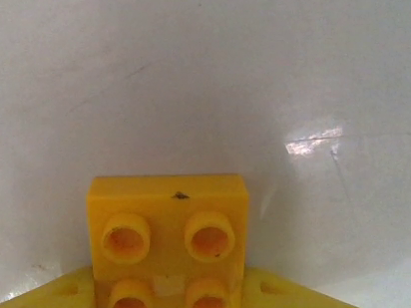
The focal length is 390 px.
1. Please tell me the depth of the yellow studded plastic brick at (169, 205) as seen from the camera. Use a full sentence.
The z-distance from the camera to the yellow studded plastic brick at (169, 205) is 2.9 inches.
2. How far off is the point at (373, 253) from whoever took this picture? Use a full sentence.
The photo places the point at (373, 253) at a depth of 3.8 inches.
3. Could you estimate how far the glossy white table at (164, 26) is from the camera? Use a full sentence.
From the viewpoint of this photo, the glossy white table at (164, 26) is 2.8 inches away.
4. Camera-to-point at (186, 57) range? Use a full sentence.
In camera coordinates, the point at (186, 57) has a depth of 2.9 inches.
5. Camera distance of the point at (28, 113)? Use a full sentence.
Measured from the camera, the point at (28, 113) is 3.0 inches away.
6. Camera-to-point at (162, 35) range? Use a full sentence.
In this image, the depth of the point at (162, 35) is roughly 2.9 inches.
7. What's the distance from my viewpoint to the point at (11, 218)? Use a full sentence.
The camera is separated from the point at (11, 218) by 3.3 inches.
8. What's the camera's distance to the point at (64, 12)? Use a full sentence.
In camera coordinates, the point at (64, 12) has a depth of 2.7 inches.
